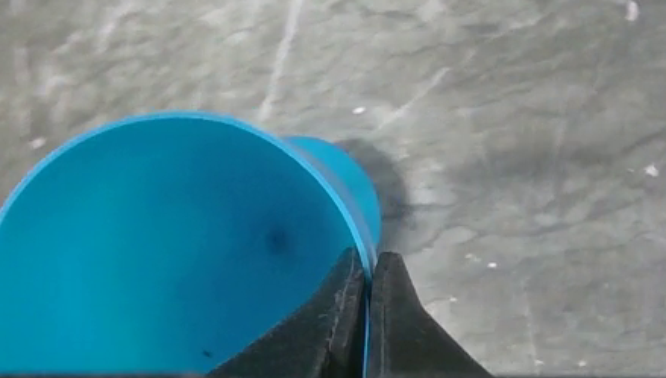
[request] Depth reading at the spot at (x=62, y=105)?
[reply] roughly 39.2 centimetres
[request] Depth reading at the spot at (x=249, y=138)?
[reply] roughly 15.5 centimetres
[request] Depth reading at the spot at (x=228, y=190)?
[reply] roughly 17.4 centimetres
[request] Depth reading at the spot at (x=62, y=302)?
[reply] roughly 15.8 centimetres
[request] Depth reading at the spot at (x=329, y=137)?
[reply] roughly 32.2 centimetres
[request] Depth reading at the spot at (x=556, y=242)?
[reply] roughly 28.0 centimetres
